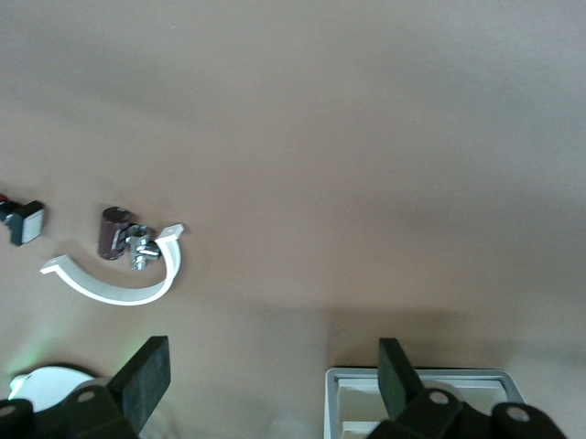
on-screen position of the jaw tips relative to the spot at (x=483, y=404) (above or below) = above
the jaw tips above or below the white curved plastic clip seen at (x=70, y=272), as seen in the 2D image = below
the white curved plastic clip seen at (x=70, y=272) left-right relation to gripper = left
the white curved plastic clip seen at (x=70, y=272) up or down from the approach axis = down
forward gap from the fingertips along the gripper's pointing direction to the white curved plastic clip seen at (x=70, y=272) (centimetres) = 28.8
